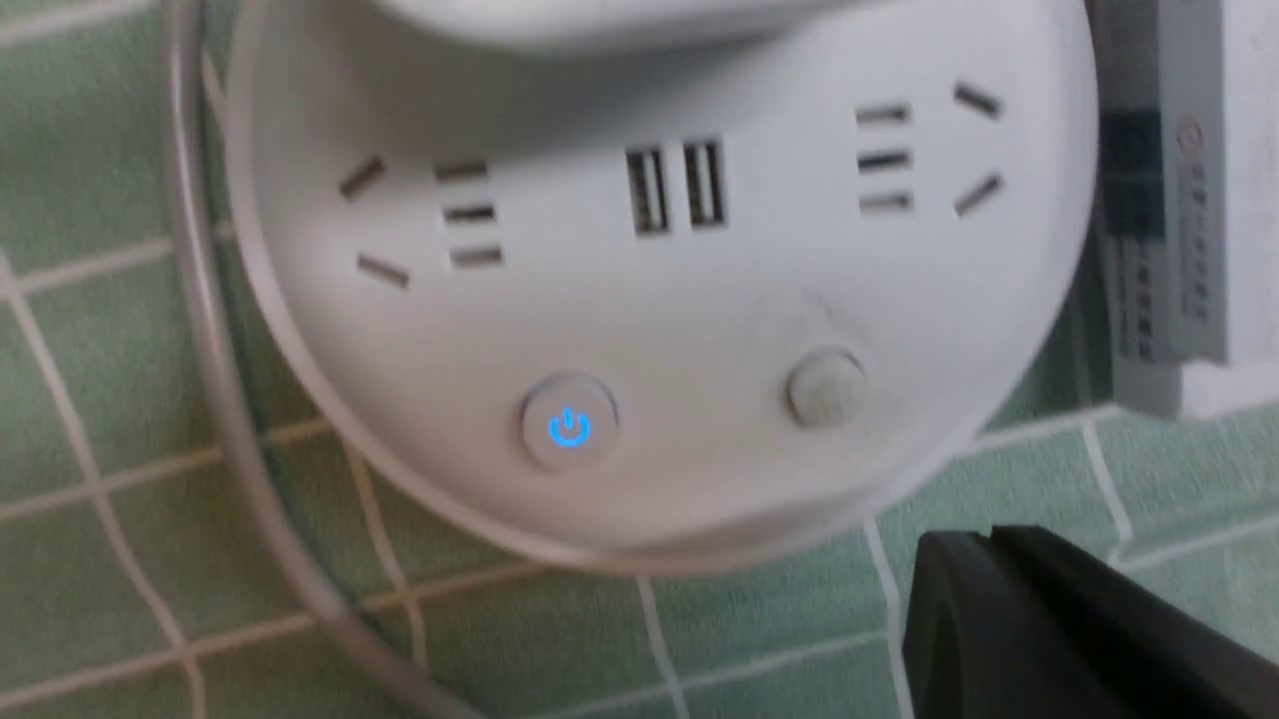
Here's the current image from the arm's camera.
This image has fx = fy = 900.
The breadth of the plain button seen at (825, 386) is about 1.3 centimetres.
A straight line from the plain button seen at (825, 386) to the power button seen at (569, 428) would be 4.2 centimetres long.
